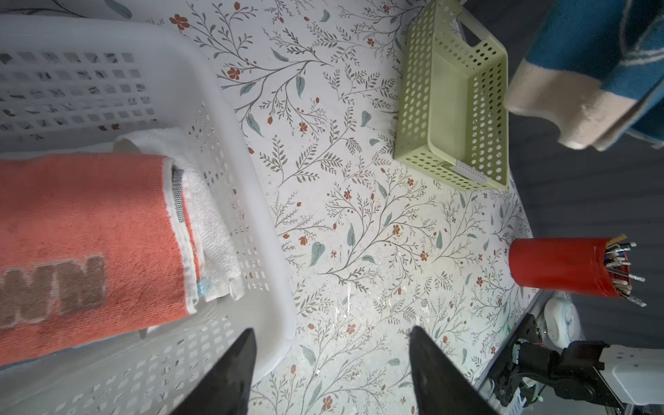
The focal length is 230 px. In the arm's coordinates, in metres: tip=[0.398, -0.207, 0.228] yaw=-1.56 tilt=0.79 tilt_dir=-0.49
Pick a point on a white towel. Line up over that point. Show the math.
White towel: pixel (212, 222)
Spot straight below the gripper: (269, 299)
Error right in the image ≈ -0.049 m
Error up in the image ≈ 0.063 m
Image right, in the arm's axes = (cos(yaw), sin(yaw)) = (cos(-1.56), sin(-1.56)) = (0.011, -1.000)
Image up, in the arm's axes = (-sin(yaw), cos(yaw)) = (1.000, 0.011)
Move = error right × image right + error up × image up = -0.049 × (0.011, -1.000) + 0.063 × (1.000, 0.011) = (0.062, 0.050) m
Target = tip + move = (0.398, -0.207) + (0.062, 0.050) = (0.460, -0.157) m
Distance to move = √(0.062² + 0.050²) = 0.080 m
Lined up before the move (within 0.02 m)? 0.080 ≥ 0.02, so no
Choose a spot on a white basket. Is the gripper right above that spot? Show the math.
White basket: pixel (251, 201)
Spot straight below the gripper: (269, 299)
Error right in the image ≈ -0.021 m
Error up in the image ≈ 0.075 m
Image right, in the arm's axes = (cos(yaw), sin(yaw)) = (cos(-1.56), sin(-1.56)) = (0.011, -1.000)
Image up, in the arm's axes = (-sin(yaw), cos(yaw)) = (1.000, 0.011)
Move = error right × image right + error up × image up = -0.021 × (0.011, -1.000) + 0.075 × (1.000, 0.011) = (0.075, 0.022) m
Target = tip + move = (0.398, -0.207) + (0.075, 0.022) = (0.473, -0.185) m
Distance to move = √(0.075² + 0.022²) = 0.078 m
Lined up (within 0.02 m)? 0.078 ≥ 0.02, so no
